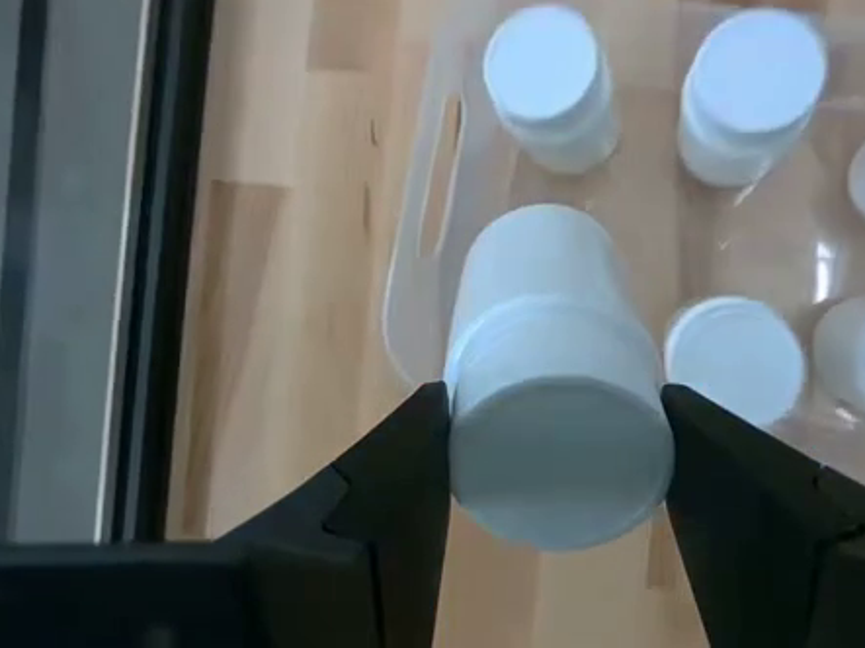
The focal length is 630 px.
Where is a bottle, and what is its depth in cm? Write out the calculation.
Position in the image: (754, 82)
Edges: (690, 71), (807, 124)
Size in pixels = sqrt((807 - 690)**2 + (124 - 71)**2) = 128 px
Real size ~ 3.7 cm
Distance = focal length * real size / size in pixels = 630 * 3.7 / 128 = 18.2 cm
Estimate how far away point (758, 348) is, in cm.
17.8
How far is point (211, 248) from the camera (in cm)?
31.2
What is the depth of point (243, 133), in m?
0.308
